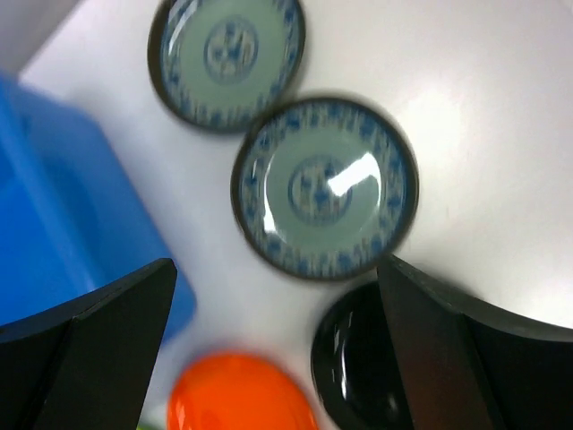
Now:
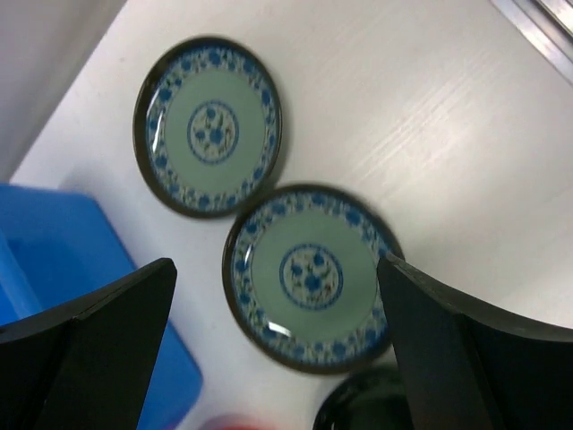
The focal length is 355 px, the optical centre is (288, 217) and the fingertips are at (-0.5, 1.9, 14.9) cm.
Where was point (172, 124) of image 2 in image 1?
[188, 41]
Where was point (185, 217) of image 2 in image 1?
[195, 132]
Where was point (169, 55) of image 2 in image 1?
out of view
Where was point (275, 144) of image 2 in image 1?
[295, 58]
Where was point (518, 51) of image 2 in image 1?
out of view
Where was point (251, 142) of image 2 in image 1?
[270, 60]
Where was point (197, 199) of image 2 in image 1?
[209, 114]
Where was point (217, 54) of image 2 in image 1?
out of view
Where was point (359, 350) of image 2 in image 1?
[364, 261]
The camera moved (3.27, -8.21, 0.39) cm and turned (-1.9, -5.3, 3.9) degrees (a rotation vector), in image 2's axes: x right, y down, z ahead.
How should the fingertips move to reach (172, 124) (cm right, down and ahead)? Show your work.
In image 1: (188, 41)
Lens distortion: small
Without the rotation = (188, 41) rotated by (1.9, 5.3, -3.9) degrees = (209, 36)
Shift in y = 36 - 124 = -88 px
Pixels from centre = 36 - 217 = -181 px
Depth = (focal length * move down - pixels from centre * move ahead) / shift = (355 * (-8.21) - (-181) * 0.39) / (-88) = (-2914.55 - (-70.59)) / (-88) = -2843.96 / (-88) = 32.3 cm
Right of the camera = (x - centre x) * depth / focal length = (172 - 288) * 32.3 / 355 = -10.6 cm
Down from the camera = (y - centre y) * depth / focal length = (124 - 217) * 32.3 / 355 = -8.5 cm
From the fingertips = (right, down, depth) - fingertips = (-10.6, -8.5, 32.3) - (-0.5, 1.9, 14.9) = (-10.1, -10.4, 17.4) cm
Between the fingers? no
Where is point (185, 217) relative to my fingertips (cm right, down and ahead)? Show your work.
In image 1: (195, 132)
Lens distortion: small
Without the rotation = (195, 132) rotated by (1.9, 5.3, -3.9) degrees = (223, 127)
Shift in y = 127 - 217 = -90 px
Pixels from centre = 127 - 217 = -90 px
Depth = (focal length * move down - pixels from centre * move ahead) / shift = (355 * (-8.21) - (-90) * 0.39) / (-90) = (-2914.55 - (-35.1)) / (-90) = -2879.45 / (-90) = 32.0 cm
Right of the camera = (x - centre x) * depth / focal length = (185 - 288) * 32.0 / 355 = -9.3 cm
Down from the camera = (y - centre y) * depth / focal length = (217 - 217) * 32.0 / 355 = 0.0 cm
From the fingertips = (right, down, depth) - fingertips = (-9.3, 0.0, 32.0) - (-0.5, 1.9, 14.9) = (-8.8, -1.9, 17.1) cm
Between the fingers? no
